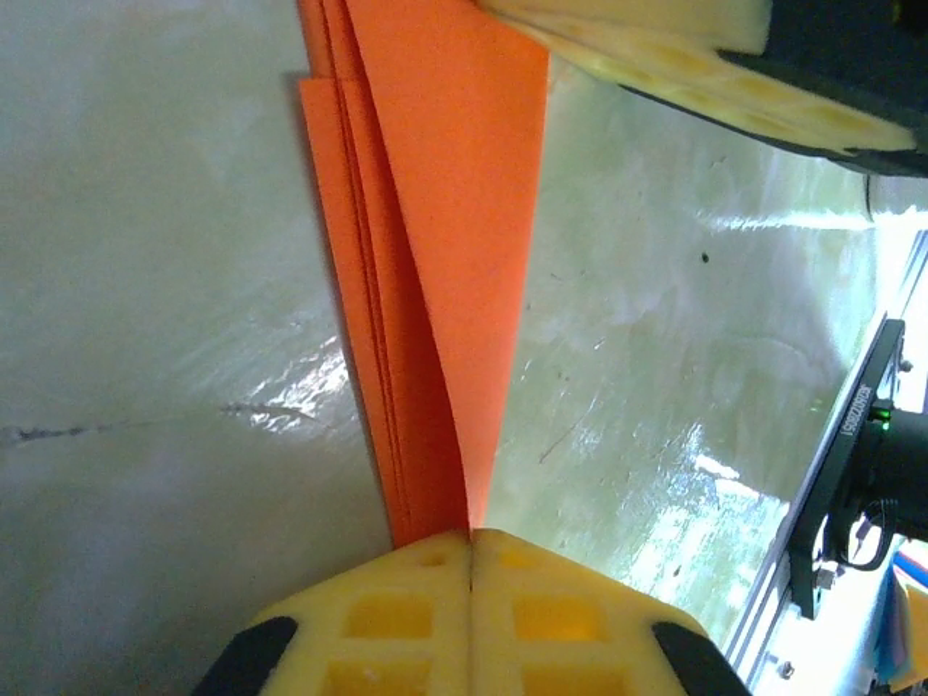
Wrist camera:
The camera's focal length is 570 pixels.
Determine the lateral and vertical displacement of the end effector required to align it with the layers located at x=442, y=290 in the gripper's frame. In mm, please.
4 mm left, 40 mm up.

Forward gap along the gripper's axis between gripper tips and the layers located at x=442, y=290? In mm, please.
Roughly 7 mm.

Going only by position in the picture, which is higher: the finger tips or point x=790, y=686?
The finger tips.

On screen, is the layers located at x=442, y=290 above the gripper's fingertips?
Yes.

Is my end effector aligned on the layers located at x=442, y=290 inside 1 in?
No.

